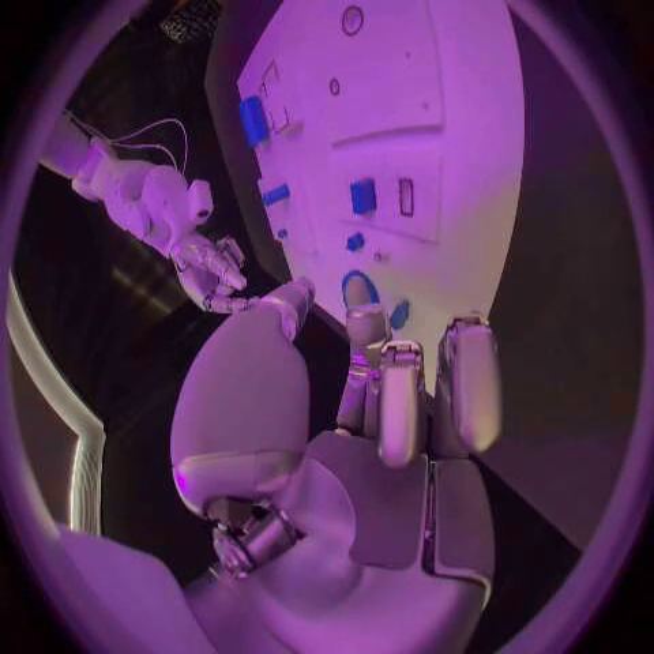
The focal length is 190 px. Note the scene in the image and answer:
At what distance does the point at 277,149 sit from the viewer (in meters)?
0.220

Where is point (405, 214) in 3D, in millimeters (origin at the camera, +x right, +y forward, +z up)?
(60, 129, 71)

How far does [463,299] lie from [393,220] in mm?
80

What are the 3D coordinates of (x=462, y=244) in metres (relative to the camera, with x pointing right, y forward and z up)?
(0.096, 0.108, 0.048)

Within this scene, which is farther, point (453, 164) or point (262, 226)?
point (262, 226)

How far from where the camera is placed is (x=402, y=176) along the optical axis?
0.377ft

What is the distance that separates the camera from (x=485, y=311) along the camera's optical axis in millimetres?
116

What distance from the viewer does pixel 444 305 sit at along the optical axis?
147mm

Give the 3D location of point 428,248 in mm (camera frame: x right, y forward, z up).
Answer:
(81, 134, 51)

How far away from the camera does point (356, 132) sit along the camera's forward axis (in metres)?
0.121

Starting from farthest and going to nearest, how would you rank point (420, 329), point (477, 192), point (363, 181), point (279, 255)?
point (279, 255)
point (420, 329)
point (363, 181)
point (477, 192)

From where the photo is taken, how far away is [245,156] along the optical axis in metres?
0.312

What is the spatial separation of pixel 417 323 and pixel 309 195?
18.2 cm

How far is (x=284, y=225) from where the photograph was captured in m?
0.303

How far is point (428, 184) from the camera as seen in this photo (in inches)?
4.07

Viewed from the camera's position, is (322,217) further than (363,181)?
Yes

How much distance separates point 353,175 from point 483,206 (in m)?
0.113

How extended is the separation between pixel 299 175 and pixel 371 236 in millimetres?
125

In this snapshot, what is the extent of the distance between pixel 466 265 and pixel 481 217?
3.2cm

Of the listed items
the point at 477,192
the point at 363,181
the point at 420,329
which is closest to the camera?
the point at 477,192

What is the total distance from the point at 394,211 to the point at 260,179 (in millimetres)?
297

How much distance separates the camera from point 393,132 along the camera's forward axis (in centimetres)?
10.2

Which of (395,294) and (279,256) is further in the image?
(279,256)
